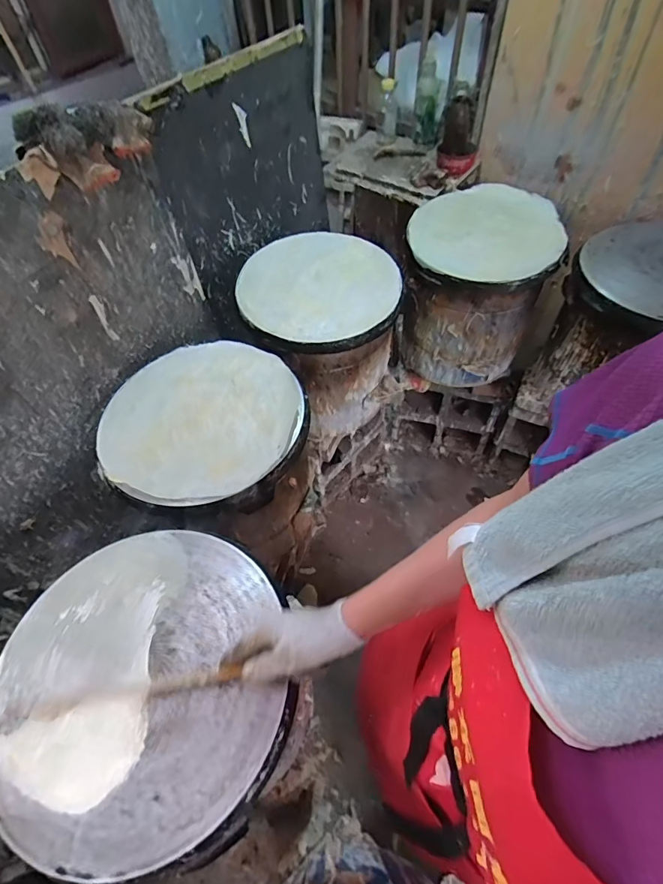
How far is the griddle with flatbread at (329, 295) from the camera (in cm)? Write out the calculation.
Edges: (234, 288), (402, 288)
True size ≈ 39.5 cm
Apparent size = 402 - 234 = 168 px
Focal length ≈ 430 px
Distance = focal length * true size / apparent size = 430 * 39.5 / 168 = 101.1 cm
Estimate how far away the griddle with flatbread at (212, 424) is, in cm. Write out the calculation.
Edges: (98, 425), (303, 425)
True size ≈ 39.5 cm
Apparent size = 303 - 98 = 205 px
Distance = focal length * true size / apparent size = 430 * 39.5 / 205 = 82.9 cm
